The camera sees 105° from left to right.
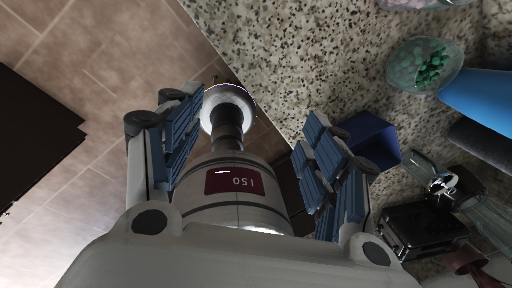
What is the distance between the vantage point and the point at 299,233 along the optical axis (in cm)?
115.7

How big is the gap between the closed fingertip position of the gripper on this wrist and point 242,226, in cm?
30.1

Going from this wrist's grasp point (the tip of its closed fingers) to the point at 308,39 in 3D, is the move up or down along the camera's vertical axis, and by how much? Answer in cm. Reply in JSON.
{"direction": "up", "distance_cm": 26.1}

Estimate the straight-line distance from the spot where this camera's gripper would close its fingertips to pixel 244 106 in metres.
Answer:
1.01

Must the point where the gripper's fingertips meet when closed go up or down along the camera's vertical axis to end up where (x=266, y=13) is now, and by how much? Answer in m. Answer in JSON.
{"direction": "up", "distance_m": 0.300}

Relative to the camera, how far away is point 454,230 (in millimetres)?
818

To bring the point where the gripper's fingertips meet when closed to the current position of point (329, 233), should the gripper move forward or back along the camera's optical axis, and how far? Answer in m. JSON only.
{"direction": "back", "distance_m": 0.053}

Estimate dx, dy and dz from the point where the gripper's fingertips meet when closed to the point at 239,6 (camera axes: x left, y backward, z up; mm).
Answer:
(35, -306, 307)

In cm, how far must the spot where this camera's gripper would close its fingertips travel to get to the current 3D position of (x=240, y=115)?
100.8

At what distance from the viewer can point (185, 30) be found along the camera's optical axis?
4.057 ft

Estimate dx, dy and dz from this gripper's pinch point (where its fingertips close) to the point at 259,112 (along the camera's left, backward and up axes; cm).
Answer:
(-3.1, -145.7, 24.7)

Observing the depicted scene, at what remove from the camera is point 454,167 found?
0.85m

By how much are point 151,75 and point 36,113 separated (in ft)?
2.28

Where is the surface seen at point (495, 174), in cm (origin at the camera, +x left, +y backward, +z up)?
(-101.8, -84.5, -13.0)

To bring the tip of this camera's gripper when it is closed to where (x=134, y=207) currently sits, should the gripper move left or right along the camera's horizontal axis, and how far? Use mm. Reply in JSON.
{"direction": "left", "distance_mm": 28}

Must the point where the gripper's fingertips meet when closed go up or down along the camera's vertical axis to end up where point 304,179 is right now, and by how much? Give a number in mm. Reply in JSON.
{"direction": "down", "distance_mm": 33}

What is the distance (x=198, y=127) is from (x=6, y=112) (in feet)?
5.29

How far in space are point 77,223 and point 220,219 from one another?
2459 mm

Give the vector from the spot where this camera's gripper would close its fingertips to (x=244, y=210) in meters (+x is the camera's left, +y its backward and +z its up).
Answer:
(0.021, -0.270, -0.148)

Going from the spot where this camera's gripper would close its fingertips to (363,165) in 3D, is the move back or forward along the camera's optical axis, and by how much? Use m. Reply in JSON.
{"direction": "back", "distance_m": 0.050}
